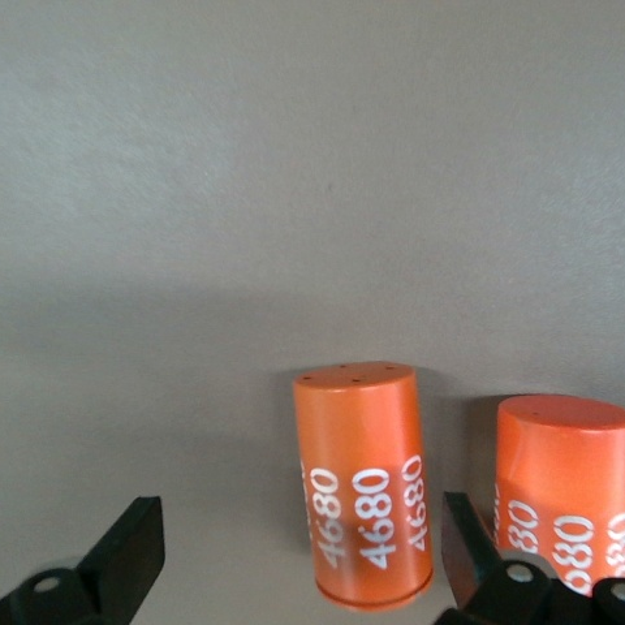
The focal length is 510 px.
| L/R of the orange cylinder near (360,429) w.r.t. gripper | right |
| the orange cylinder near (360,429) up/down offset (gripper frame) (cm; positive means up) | 2.4 |
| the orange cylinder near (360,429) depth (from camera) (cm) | 17.1 |
